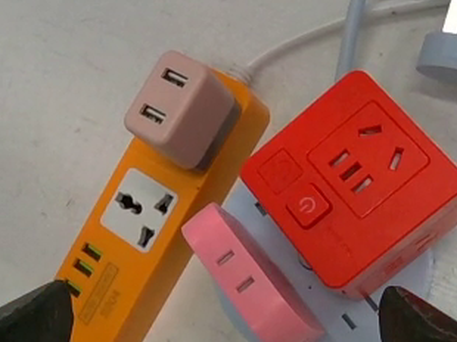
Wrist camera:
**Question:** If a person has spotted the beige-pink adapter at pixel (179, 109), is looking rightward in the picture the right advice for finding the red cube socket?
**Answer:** Yes.

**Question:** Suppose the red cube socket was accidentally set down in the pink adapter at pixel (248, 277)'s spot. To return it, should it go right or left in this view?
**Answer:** Right.

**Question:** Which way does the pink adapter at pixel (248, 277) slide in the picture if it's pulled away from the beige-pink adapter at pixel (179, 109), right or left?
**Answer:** Right.

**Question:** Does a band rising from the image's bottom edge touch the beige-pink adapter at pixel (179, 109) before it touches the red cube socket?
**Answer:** No.

